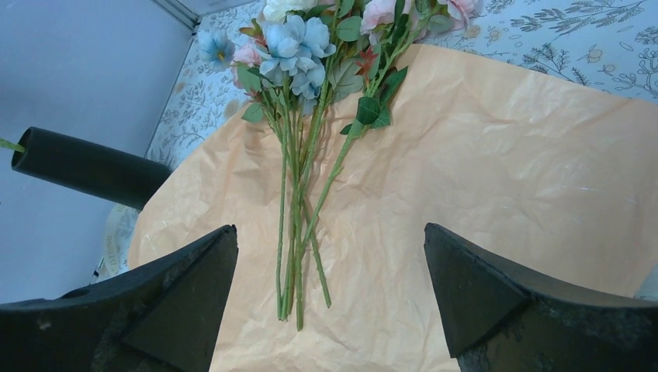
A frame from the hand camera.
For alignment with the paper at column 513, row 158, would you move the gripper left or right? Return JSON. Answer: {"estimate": "right"}
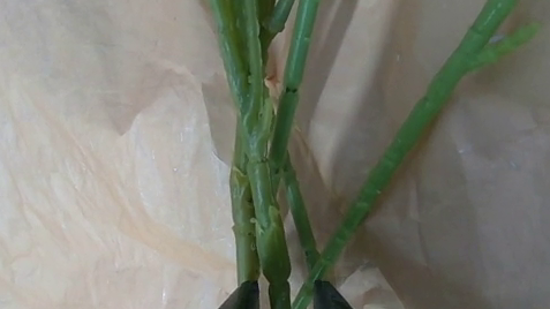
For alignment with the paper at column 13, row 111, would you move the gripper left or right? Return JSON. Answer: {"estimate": "left"}
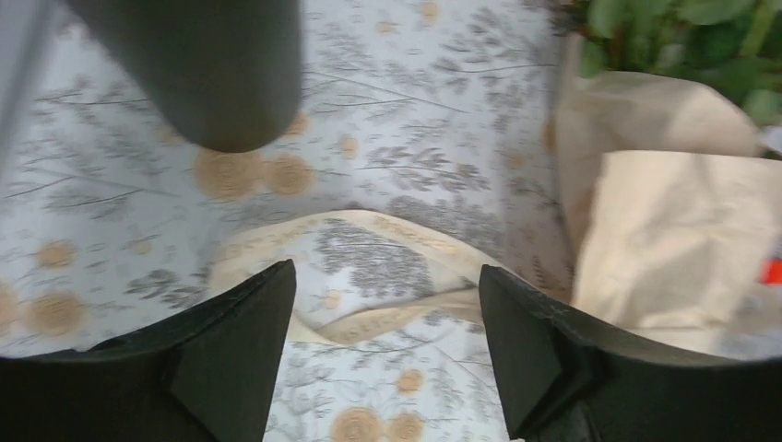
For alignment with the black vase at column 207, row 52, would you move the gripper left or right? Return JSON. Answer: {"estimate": "left"}
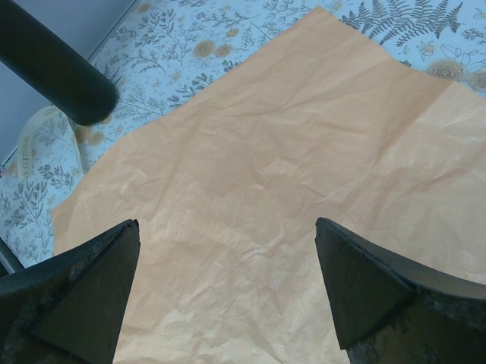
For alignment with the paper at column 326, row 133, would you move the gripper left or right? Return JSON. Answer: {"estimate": "right"}
